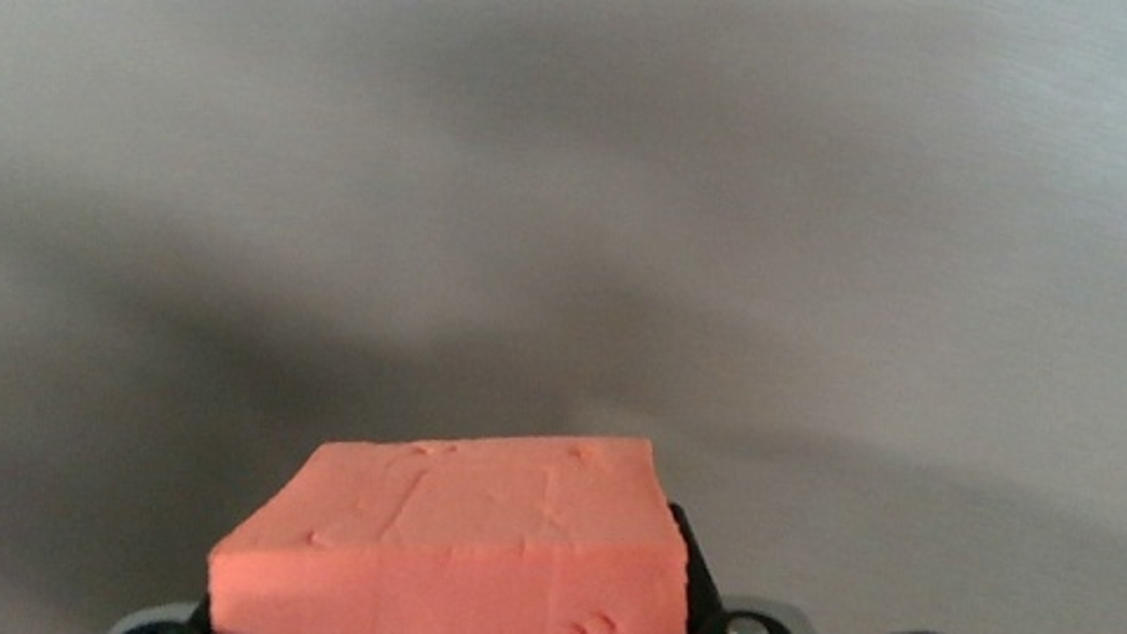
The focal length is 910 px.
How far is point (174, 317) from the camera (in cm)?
27.0
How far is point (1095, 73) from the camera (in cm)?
18.1
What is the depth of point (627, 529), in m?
0.116
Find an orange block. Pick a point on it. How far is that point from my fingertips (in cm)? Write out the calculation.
Where the fingertips would meet: at (476, 541), depth ≈ 16.4 cm
Orange block: at (433, 604), depth ≈ 11.1 cm
Forward = object depth − fingertip depth = 11.1 − 16.4 = -5.3 cm
Right of the fingertips ≈ -0.2 cm
Down from the fingertips ≈ -1.1 cm
Total distance = √(forward² + right² + down²) = √((-5.3)² + (-0.2)² + (-1.1)²) = 5.4 cm
